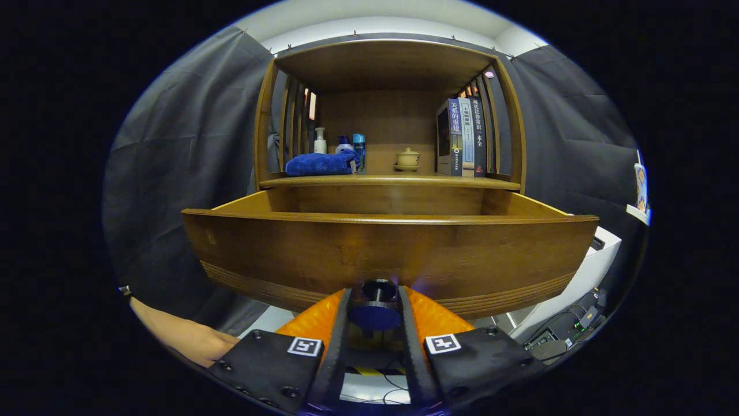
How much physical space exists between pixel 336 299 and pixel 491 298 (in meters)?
0.152

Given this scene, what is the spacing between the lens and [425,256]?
0.141 metres

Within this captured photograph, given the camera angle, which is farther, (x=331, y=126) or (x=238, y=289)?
(x=331, y=126)

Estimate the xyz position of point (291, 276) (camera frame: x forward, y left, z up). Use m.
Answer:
(0.165, 0.081, -0.069)

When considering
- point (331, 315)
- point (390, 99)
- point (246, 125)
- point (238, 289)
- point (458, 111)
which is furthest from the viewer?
point (246, 125)

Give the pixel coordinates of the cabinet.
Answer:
(389,63)

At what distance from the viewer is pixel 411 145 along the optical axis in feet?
2.111

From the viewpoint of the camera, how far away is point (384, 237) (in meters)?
0.139

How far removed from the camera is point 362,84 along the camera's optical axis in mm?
533

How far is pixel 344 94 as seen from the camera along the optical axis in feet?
1.986

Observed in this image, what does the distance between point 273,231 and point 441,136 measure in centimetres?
56.7

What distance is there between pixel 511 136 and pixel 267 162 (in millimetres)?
554

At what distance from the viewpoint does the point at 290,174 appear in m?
0.471

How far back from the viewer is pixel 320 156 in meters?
0.461

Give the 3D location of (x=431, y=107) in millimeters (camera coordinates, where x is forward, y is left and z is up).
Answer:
(586, -218, 471)

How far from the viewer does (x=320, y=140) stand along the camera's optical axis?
0.614m

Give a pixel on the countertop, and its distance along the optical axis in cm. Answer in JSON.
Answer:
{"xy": [389, 181], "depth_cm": 32.7}

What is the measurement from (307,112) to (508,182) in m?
0.663

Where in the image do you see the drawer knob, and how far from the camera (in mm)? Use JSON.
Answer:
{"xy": [375, 316], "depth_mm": 109}
